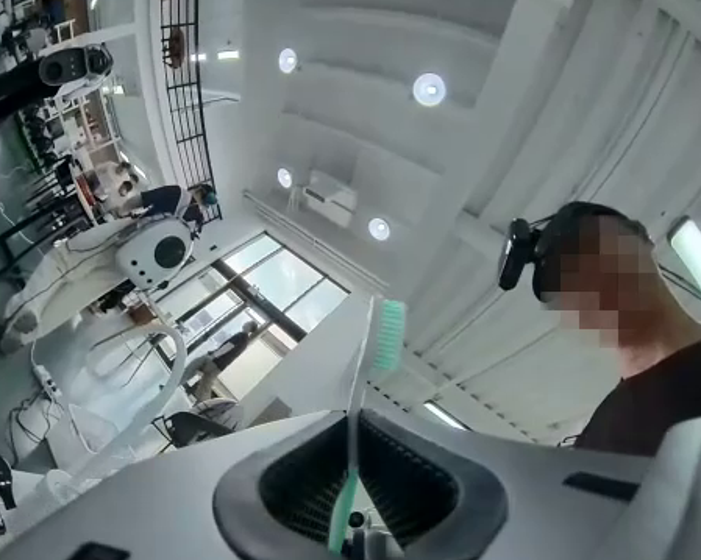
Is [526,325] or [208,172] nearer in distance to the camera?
[526,325]

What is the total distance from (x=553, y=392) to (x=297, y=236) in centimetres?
614.7

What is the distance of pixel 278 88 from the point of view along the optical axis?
513.0cm

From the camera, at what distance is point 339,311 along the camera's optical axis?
212.09 inches

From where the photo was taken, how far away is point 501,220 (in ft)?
4.860

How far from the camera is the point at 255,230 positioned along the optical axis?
6.507 metres

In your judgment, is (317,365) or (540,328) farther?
(317,365)

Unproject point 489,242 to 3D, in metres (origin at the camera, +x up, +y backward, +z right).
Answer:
(0.267, -1.466, 0.941)

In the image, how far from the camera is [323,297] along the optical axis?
19.123ft

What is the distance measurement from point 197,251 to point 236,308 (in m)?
2.008

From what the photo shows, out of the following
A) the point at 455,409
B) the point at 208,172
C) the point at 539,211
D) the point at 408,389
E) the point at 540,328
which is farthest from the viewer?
the point at 208,172

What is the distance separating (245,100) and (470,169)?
20.879 feet

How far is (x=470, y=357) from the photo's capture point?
233.8 cm

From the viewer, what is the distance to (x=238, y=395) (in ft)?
13.453

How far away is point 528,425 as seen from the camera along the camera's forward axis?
227.4 centimetres

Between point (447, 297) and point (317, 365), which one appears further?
point (317, 365)

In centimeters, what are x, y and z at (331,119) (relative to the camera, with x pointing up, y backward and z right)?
(386.7, -511.2, -44.5)

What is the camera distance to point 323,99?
4.902 metres

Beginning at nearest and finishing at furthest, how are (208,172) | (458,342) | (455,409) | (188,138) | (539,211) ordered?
(539,211), (458,342), (455,409), (188,138), (208,172)

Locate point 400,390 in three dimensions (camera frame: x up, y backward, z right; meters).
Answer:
(-1.924, -3.777, 0.874)

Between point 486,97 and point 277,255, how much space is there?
607.1 centimetres

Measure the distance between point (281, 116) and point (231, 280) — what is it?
4.657 metres

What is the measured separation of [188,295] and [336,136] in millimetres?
5267
